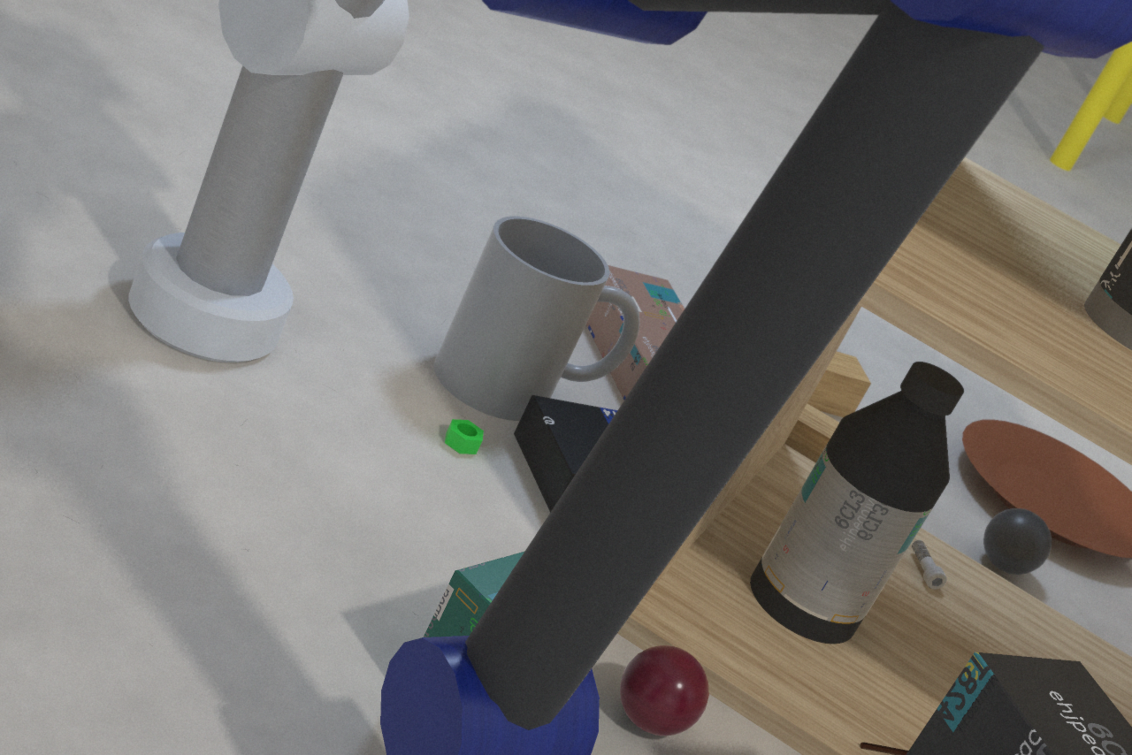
Distance (the mug @ (528, 318), the bottle @ (860, 509)) (cm) ... 22.4
estimated depth of the mug @ (528, 318) (cm) ... 100.6
the ball @ (664, 690) camera depth (cm) ... 81.8
